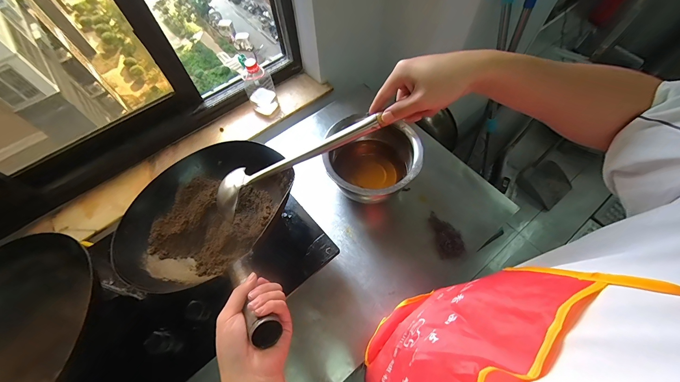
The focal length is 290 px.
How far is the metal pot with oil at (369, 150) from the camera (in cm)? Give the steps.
Endpoints: (321, 157), (423, 157)
Physical size ≈ 28.9 cm
Apparent size = 423 − 321 = 102 px
Depth = focal length × physical size ÷ apparent size = 290 × 28.9 ÷ 102 = 82.2 cm
